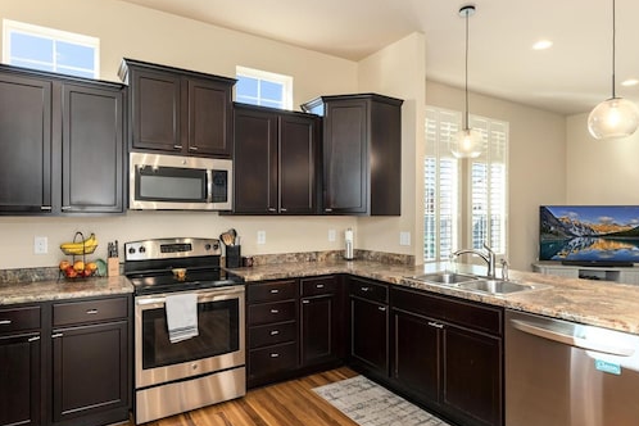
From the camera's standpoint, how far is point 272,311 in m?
3.18

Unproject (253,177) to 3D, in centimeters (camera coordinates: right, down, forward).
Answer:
(-60, -32, 349)

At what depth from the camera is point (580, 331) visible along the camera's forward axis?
1950 mm

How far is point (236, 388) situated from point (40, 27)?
10.3ft

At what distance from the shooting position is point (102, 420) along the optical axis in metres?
2.50

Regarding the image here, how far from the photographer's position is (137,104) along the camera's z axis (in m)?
2.87

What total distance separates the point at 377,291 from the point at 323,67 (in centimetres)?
253

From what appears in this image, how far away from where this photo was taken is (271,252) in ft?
12.7

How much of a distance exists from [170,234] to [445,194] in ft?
11.3

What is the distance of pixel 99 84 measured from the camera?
277 centimetres

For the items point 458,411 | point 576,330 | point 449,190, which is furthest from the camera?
point 449,190

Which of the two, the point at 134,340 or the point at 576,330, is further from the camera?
the point at 134,340

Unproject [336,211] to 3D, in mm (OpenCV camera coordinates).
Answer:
(166, -16, 3826)

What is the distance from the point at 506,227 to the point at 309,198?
3467mm

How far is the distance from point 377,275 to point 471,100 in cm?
359

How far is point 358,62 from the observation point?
448 centimetres

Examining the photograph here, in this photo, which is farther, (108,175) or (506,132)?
(506,132)

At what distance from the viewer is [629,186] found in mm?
6236

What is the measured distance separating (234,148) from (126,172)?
2.95 feet

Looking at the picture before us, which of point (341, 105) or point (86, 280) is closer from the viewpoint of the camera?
point (86, 280)

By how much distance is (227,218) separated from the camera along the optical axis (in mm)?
3618

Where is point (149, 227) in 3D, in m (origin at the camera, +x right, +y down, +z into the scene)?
(-1.44, 0.13, 3.21)

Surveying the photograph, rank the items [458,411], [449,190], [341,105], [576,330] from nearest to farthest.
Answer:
1. [576,330]
2. [458,411]
3. [341,105]
4. [449,190]
